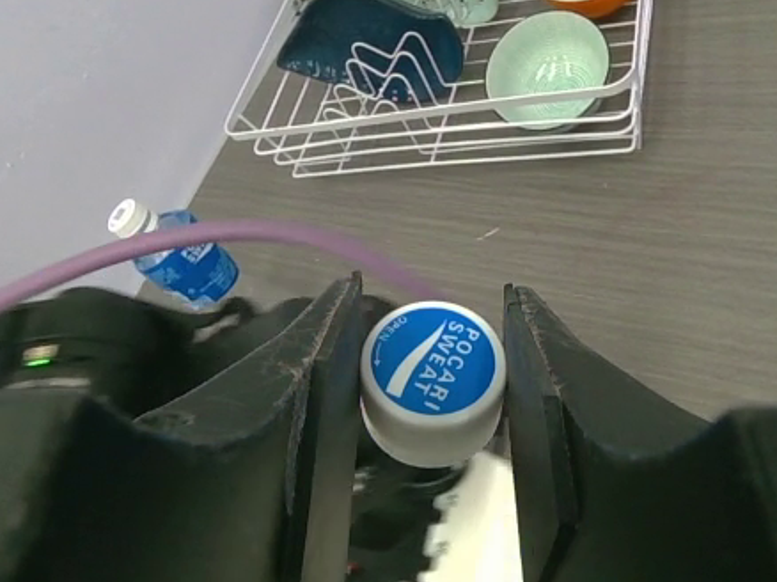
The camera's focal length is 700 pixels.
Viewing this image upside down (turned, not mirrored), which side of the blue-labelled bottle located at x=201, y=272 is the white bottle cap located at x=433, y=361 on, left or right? left
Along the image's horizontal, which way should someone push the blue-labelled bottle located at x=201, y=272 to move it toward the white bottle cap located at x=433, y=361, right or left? right
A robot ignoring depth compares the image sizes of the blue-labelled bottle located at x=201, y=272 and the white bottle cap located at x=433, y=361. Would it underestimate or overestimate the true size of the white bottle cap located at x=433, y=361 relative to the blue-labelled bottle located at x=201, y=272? overestimate
